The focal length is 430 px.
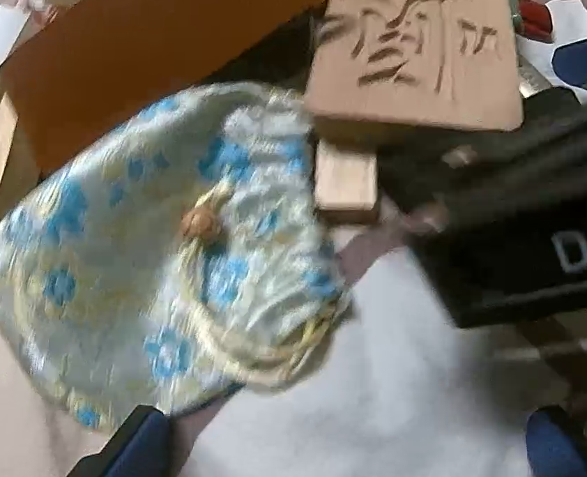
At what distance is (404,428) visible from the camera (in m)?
0.097

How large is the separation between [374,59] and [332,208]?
48mm

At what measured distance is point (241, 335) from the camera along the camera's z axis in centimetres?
10.9

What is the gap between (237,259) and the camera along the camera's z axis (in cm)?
11.6

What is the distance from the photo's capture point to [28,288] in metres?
0.105

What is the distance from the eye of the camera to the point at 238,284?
11.4 cm

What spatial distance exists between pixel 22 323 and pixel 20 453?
0.042 meters

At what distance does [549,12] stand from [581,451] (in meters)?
0.175

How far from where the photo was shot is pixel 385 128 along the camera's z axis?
0.371ft

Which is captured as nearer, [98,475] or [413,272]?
[98,475]

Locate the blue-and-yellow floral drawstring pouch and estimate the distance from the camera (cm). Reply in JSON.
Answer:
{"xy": [154, 263], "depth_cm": 11.8}

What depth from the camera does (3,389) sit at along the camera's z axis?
0.110 m

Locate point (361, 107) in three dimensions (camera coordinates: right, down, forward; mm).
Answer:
(18, -36, 112)

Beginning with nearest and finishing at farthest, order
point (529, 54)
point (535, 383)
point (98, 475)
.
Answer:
point (98, 475) → point (535, 383) → point (529, 54)

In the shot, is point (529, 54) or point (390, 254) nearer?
point (390, 254)

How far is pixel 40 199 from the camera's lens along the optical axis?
0.108 meters

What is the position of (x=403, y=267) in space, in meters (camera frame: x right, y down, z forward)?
(0.030, 0.008, 0.112)

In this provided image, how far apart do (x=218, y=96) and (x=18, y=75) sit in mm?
63
